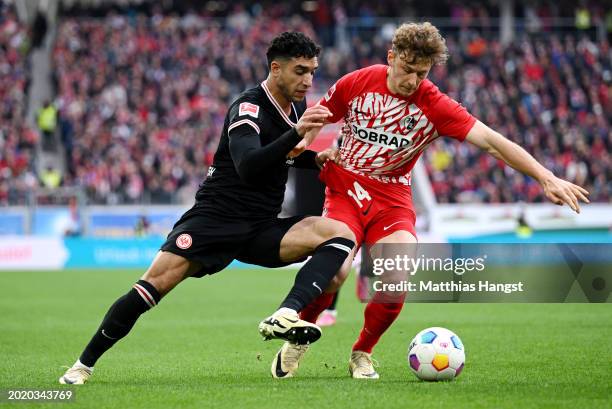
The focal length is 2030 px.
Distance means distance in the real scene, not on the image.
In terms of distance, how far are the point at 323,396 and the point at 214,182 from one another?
242 centimetres

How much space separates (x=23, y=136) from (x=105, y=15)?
12546mm

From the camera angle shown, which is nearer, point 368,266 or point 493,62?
point 368,266

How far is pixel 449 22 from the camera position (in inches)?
2832

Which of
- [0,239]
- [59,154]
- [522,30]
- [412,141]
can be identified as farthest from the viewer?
[522,30]

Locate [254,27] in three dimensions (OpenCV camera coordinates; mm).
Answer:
(-1720, -5912, 67750)

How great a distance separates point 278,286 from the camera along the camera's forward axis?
123 ft

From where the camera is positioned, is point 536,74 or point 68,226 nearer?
point 68,226

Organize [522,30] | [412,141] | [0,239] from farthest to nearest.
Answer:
[522,30]
[0,239]
[412,141]

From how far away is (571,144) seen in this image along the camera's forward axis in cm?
5806

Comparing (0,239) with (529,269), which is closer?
(529,269)

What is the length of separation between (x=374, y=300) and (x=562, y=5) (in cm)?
5928

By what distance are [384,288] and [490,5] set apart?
197ft

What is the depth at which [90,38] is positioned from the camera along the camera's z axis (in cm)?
6500

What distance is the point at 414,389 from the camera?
13125 millimetres

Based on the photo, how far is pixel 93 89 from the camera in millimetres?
61750

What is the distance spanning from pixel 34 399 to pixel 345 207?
3318 mm

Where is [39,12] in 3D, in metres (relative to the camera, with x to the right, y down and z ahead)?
(-8.59, -6.19, 65.37)

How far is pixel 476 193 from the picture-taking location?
54.9 metres

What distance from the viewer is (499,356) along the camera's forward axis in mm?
17312

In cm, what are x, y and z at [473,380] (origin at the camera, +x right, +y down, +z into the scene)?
(117, 122, 1411)

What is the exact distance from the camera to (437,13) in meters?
73.1

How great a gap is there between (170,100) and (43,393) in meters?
49.0
